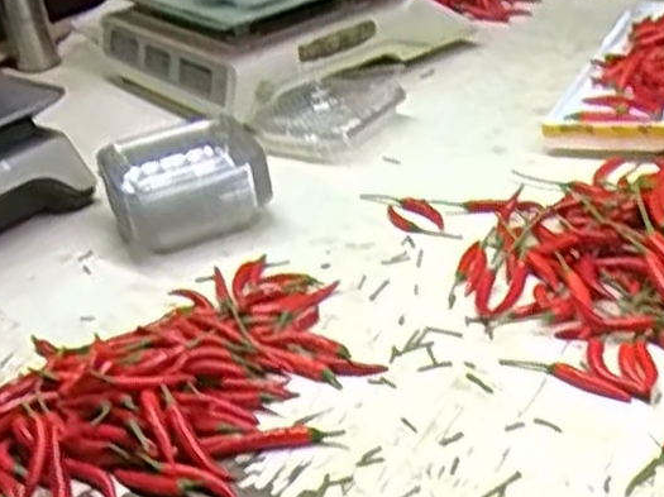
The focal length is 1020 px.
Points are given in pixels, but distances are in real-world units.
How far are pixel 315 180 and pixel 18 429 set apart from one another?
1.436 feet

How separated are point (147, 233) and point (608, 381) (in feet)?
1.472

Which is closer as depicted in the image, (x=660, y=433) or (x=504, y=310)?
(x=660, y=433)

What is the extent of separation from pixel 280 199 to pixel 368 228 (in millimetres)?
112

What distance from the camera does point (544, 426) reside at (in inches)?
25.62

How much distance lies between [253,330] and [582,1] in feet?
3.007

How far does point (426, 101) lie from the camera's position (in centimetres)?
118.0

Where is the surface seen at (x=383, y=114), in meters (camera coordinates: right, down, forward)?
(0.057, -0.146, 1.122)

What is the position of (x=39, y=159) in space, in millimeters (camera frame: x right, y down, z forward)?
(-285, -86, 1026)

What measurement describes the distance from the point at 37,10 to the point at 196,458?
117.0cm

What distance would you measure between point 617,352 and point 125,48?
0.910m

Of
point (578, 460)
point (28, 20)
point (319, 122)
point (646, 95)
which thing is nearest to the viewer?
point (578, 460)

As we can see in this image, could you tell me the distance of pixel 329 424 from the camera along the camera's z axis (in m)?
0.682

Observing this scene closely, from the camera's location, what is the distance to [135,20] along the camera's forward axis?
1.406 metres

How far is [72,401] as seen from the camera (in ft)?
2.345

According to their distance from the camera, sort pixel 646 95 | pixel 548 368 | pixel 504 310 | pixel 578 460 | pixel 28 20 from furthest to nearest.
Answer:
pixel 28 20
pixel 646 95
pixel 504 310
pixel 548 368
pixel 578 460

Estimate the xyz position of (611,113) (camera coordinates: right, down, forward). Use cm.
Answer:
(27.8, -13.5, 100.5)

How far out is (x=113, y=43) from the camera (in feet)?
4.711

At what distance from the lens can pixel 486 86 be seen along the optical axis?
120.8 cm

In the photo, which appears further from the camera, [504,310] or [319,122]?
[319,122]

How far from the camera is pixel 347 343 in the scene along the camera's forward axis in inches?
30.13

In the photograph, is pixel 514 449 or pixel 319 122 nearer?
pixel 514 449

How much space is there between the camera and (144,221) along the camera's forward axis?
0.929 meters
